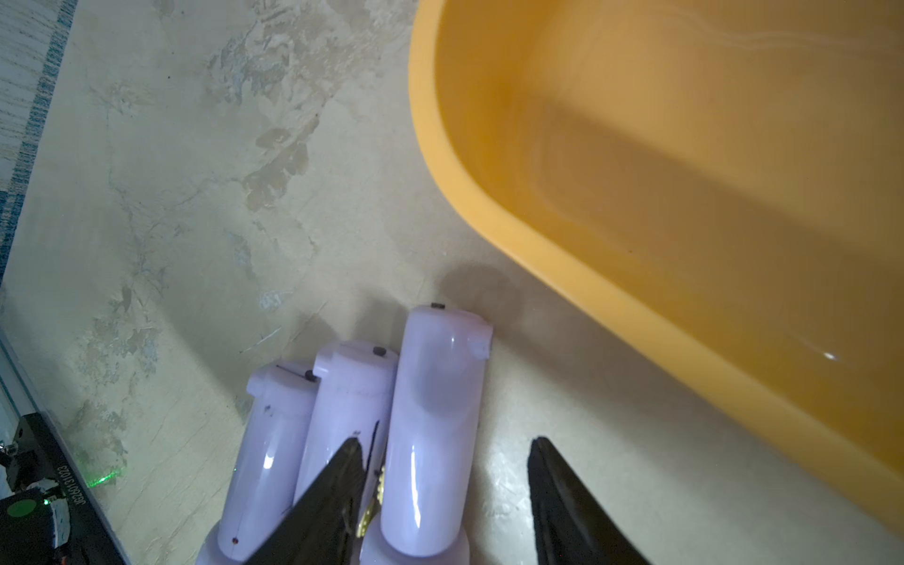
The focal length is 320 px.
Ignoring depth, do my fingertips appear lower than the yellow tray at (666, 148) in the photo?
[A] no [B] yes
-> [B]
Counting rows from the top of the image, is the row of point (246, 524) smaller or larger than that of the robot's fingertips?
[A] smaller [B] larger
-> [B]
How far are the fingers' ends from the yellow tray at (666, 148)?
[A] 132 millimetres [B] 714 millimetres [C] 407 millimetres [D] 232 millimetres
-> [A]
